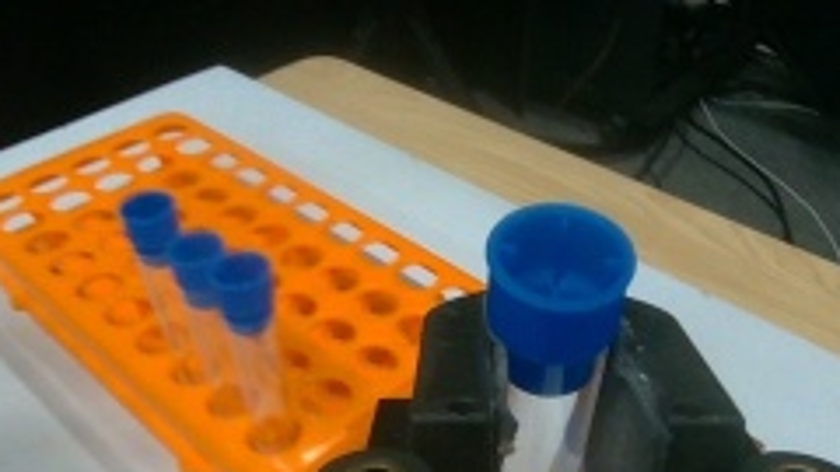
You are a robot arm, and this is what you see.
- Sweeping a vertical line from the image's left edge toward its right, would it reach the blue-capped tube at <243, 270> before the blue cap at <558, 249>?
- yes
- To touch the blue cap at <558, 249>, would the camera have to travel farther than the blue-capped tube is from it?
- no
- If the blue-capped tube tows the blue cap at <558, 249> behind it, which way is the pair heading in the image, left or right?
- left
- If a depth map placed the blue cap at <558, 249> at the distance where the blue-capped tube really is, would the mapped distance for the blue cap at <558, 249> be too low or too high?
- too high
